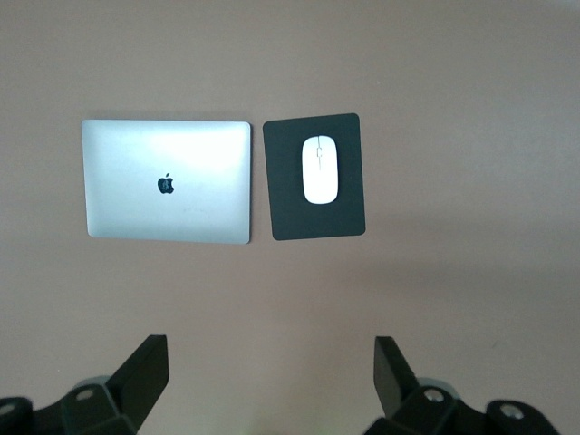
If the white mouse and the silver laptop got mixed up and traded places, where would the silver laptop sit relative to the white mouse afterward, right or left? right
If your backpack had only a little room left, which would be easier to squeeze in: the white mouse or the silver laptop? the white mouse
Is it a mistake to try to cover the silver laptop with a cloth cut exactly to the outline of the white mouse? yes
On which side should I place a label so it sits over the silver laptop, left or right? left
